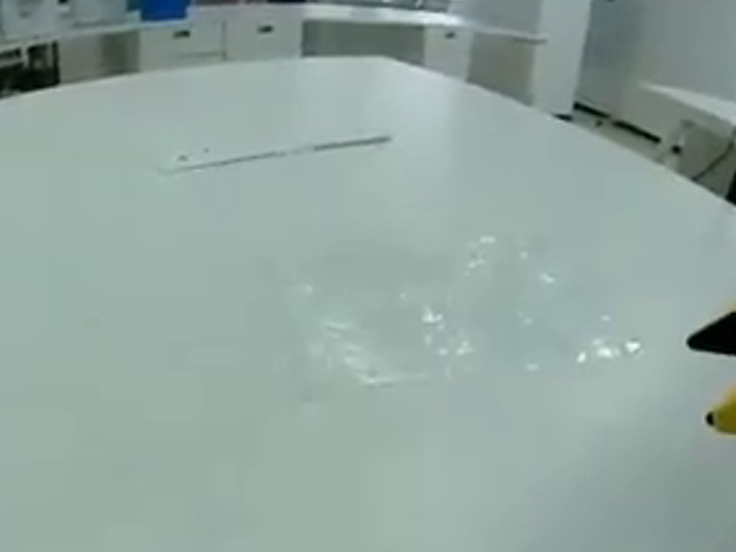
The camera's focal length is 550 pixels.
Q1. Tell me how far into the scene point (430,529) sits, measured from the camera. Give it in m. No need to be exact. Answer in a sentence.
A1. The camera sees point (430,529) at a depth of 0.22 m.

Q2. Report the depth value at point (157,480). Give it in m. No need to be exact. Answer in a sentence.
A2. From the viewpoint of this photo, point (157,480) is 0.23 m away.

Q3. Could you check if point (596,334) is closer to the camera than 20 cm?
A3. no

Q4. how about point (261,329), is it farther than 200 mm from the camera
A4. yes

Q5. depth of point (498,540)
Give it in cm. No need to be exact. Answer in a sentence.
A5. The depth of point (498,540) is 22 cm.

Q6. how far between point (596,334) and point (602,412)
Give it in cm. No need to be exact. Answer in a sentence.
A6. The straight-line distance between point (596,334) and point (602,412) is 8 cm.

